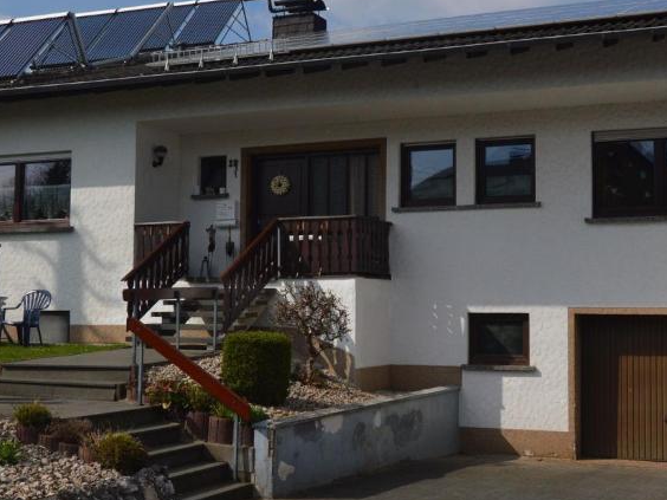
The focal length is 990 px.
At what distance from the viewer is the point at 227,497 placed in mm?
9941

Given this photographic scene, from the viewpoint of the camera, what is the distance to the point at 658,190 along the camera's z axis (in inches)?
552

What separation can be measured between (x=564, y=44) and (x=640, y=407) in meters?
5.33

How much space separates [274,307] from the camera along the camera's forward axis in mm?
14749

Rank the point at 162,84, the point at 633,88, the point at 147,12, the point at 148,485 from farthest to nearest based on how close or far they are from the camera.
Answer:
the point at 147,12, the point at 162,84, the point at 633,88, the point at 148,485

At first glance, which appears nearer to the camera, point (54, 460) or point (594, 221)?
point (54, 460)

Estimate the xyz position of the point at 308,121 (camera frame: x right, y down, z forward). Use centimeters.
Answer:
(-41, -214, 1651)

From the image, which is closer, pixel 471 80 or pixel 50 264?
pixel 471 80

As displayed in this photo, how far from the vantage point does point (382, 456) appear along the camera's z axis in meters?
12.4

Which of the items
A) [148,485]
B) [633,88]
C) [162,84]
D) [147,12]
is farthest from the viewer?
[147,12]

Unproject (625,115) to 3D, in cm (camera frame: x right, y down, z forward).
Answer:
(429, -199, 1428)

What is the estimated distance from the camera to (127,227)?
1673 centimetres

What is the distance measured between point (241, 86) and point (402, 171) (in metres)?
2.91

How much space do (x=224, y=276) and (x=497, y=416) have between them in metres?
4.52

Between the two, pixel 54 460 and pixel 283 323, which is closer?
pixel 54 460

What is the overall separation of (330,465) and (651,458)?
213 inches

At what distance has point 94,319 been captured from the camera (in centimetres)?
1693

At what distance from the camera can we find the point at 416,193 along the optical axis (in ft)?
51.6

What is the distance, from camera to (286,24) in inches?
761

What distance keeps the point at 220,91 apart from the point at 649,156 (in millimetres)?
6838

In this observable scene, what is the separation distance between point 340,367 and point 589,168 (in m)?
4.68

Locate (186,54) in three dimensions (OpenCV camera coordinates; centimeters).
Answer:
(-249, -332, 1706)

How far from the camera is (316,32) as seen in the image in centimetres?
1780
